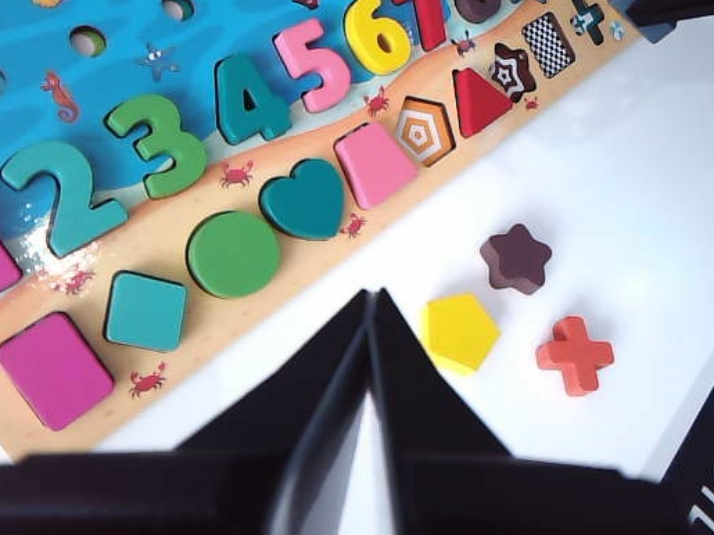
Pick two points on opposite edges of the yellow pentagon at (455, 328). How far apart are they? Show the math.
Actual span ≈ 3.5 cm
Edges: (435, 299), (480, 365)
Span in the image = sqrt((480 - 435)^2 + (365 - 299)^2) = 80 px
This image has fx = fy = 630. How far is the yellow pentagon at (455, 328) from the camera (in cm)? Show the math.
Distance = focal length * actual span / span in the image = 630 * 3.5 / 80 = 27.6 cm
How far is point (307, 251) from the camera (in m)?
0.265
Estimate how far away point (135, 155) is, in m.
0.233
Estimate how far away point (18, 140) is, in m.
0.214
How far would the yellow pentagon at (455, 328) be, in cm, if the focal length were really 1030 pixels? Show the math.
Distance = focal length * actual span / span in the image = 1030 * 3.5 / 80 = 45.1 cm
